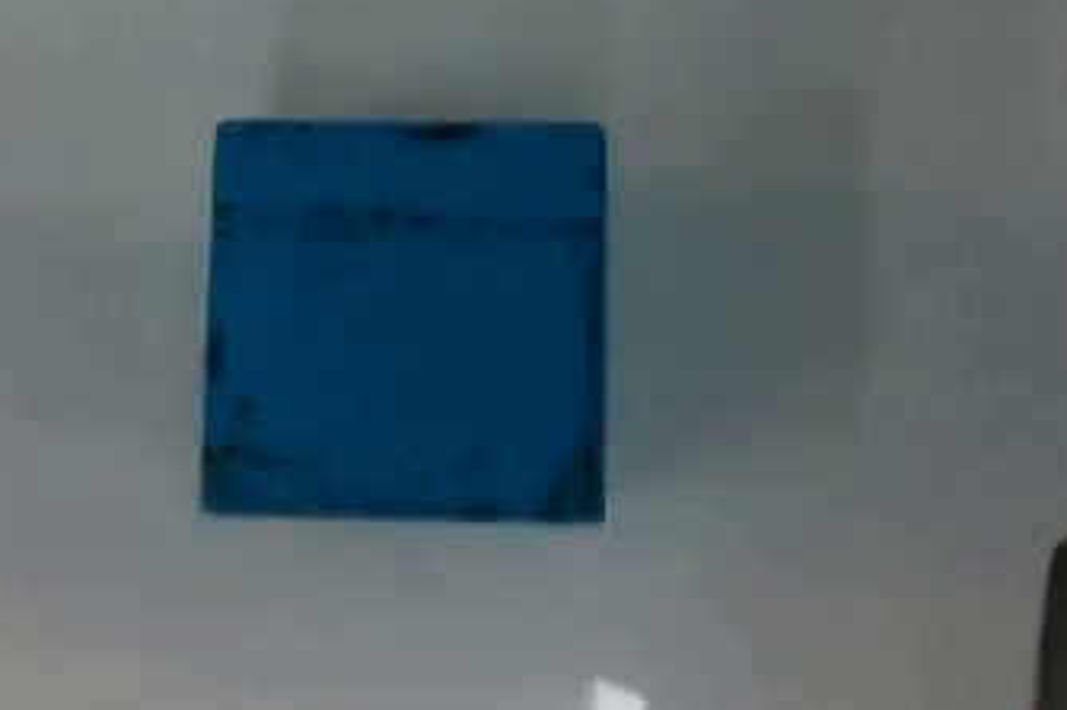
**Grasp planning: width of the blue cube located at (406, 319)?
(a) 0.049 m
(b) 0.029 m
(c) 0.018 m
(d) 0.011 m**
(a)

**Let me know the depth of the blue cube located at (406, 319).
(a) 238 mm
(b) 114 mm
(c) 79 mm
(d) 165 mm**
(a)

